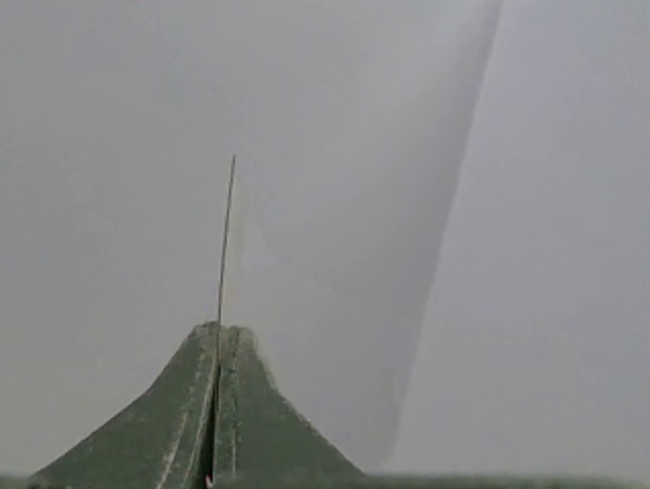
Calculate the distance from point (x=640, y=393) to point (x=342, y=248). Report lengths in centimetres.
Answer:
roughly 33.7 cm
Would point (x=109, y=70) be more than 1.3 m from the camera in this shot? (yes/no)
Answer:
no
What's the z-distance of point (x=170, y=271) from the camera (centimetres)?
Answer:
roughly 69.6 cm
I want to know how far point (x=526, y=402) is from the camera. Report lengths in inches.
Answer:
roughly 35.7 in
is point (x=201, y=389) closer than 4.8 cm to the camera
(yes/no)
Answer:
no
